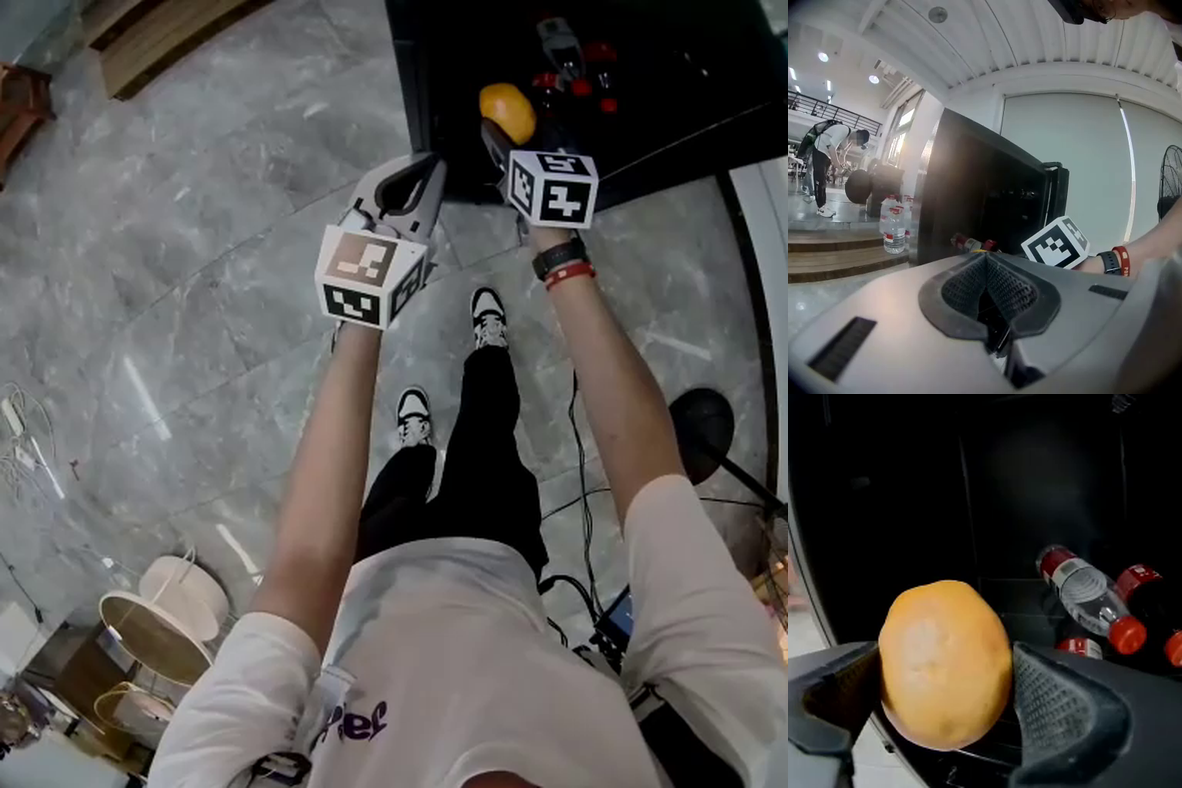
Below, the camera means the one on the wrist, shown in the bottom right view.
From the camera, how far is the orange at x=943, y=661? Somewhere near 81mm.
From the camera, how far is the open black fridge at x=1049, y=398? Somewhere near 249mm.
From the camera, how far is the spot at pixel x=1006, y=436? Somewhere near 298mm.
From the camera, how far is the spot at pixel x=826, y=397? Somewhere near 88mm.
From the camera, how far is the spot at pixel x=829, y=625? Somewhere near 147mm.
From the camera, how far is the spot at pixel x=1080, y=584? Somewhere near 259mm.
